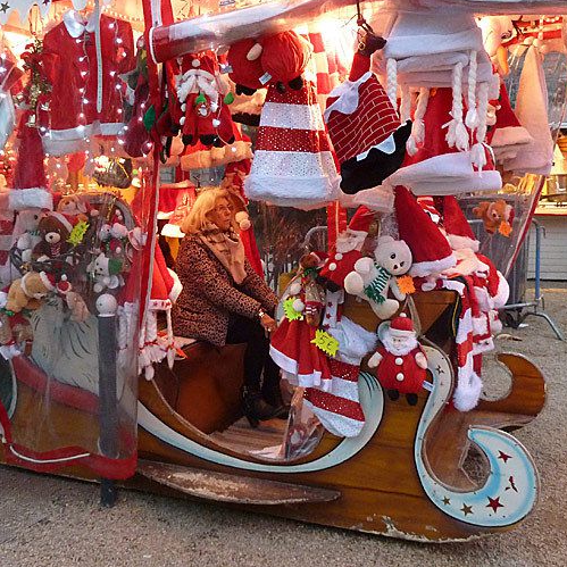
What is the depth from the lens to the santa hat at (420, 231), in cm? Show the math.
Opposite edges: (401, 186), (428, 277)
True size parallel to the image plane ≈ 41.5 cm
Size in the image = √((428 − 401)² + (277 − 186)²) = 95 px
Focal length ≈ 730 px
Distance from the camera = focal length × true size / size in the image = 730 × 41.5 / 95 = 318.9 cm
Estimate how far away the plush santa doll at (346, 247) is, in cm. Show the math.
Opposite edges: (370, 210), (328, 287)
True size parallel to the image plane ≈ 39.9 cm
Size in the image = √((370 − 328)² + (287 − 210)²) = 88 px
Distance from the camera = focal length × true size / size in the image = 730 × 39.9 / 88 = 331.0 cm
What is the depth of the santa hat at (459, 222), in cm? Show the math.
Opposite edges: (444, 197), (475, 253)
True size parallel to the image plane ≈ 35.5 cm
Size in the image = √((475 − 444)² + (253 − 197)²) = 64 px
Distance from the camera = focal length × true size / size in the image = 730 × 35.5 / 64 = 404.9 cm
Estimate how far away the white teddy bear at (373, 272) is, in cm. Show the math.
Opposite edges: (403, 240), (357, 298)
True size parallel to the image plane ≈ 31.4 cm
Size in the image = √((403 − 357)² + (298 − 240)²) = 74 px
Distance from the camera = focal length × true size / size in the image = 730 × 31.4 / 74 = 309.8 cm
